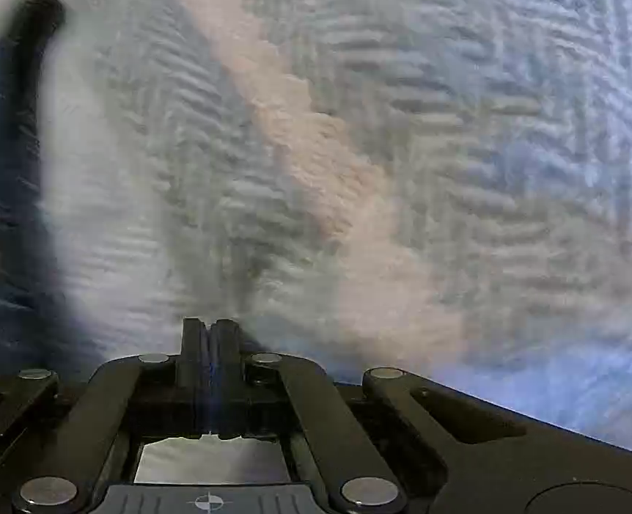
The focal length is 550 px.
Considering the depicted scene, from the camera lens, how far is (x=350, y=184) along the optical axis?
136 millimetres

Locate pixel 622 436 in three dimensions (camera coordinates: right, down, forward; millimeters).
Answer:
(62, 36, 93)

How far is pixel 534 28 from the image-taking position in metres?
0.124

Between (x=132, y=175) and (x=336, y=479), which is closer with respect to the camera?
(x=336, y=479)

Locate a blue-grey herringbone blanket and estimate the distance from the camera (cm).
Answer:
[394,3], 14.5 cm

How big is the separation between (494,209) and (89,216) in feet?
0.402

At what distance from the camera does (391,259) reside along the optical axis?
0.124 metres

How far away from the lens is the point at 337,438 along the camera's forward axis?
0.240 ft

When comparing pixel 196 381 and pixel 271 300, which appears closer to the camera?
pixel 196 381

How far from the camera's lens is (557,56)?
0.394 ft

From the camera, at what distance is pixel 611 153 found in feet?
0.352

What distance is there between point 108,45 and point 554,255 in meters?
0.170

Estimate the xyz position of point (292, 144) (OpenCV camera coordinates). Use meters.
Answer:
(-0.006, -0.031, 0.148)

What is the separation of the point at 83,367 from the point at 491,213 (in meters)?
0.121

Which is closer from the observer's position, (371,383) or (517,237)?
(371,383)

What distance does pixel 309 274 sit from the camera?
133 mm

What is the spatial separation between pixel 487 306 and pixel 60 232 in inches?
5.33

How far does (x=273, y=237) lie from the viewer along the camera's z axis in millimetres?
140
